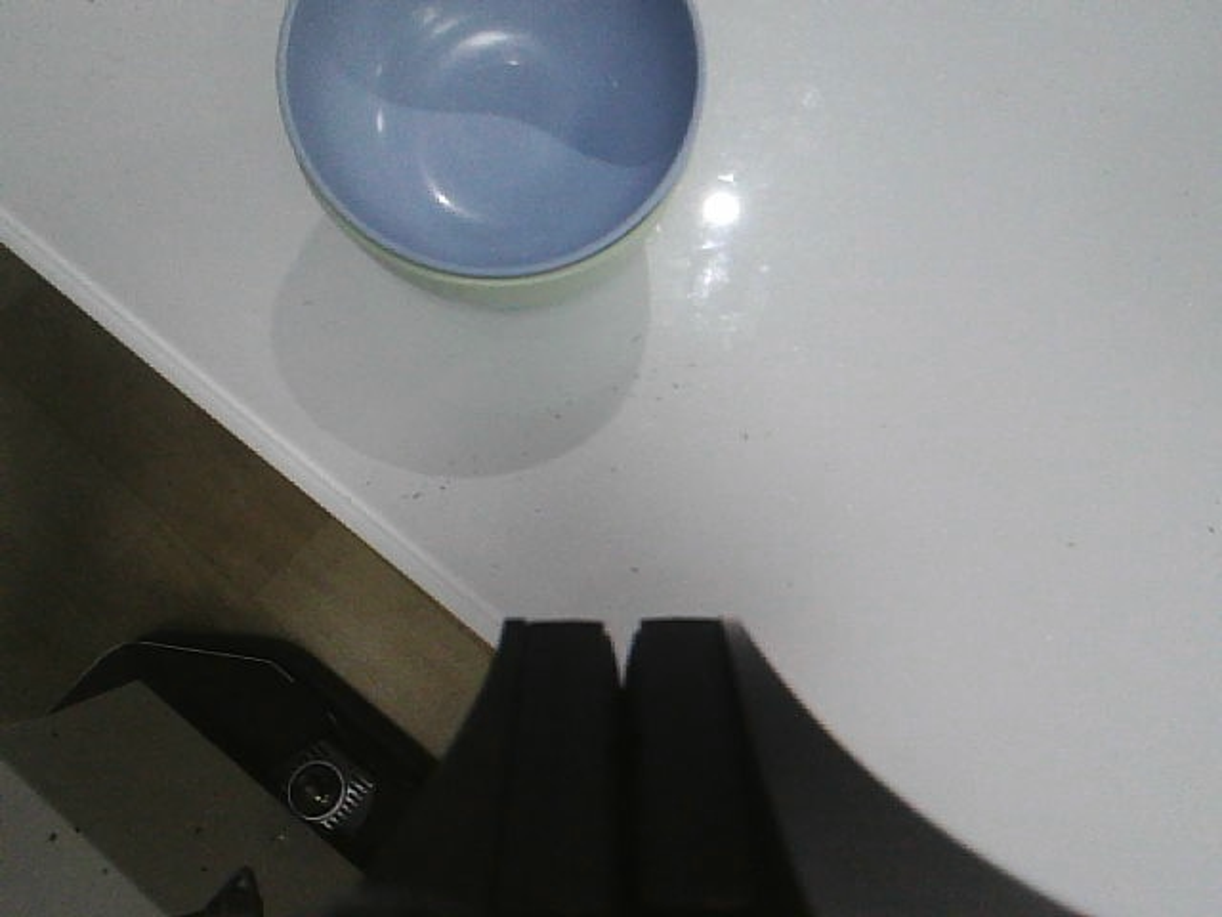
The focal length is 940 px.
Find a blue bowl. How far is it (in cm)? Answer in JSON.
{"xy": [489, 138], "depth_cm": 35.8}
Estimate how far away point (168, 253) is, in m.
0.359
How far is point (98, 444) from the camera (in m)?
1.147
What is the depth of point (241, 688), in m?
0.952
